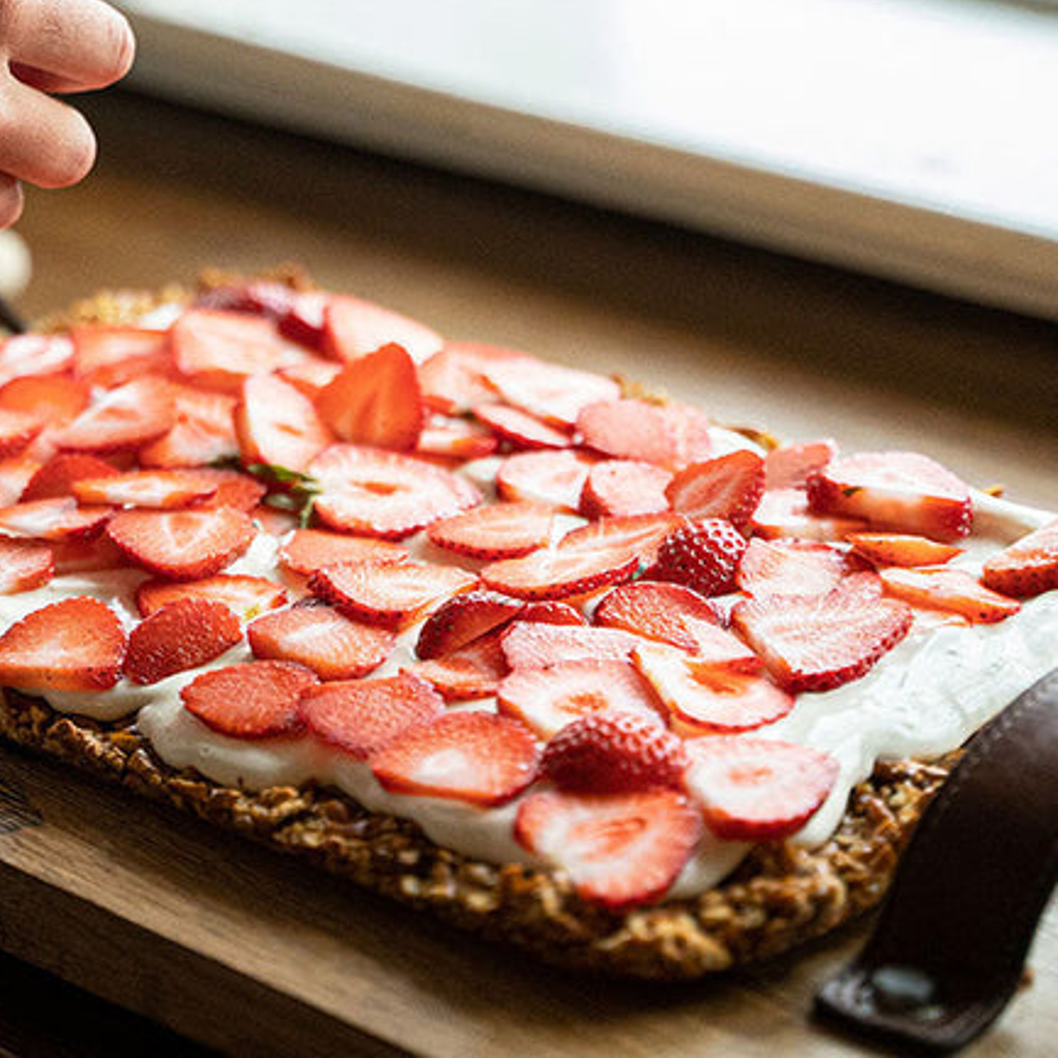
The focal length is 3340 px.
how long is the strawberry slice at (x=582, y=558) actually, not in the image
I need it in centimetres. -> 4.7
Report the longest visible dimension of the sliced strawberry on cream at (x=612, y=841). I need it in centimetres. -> 3.7
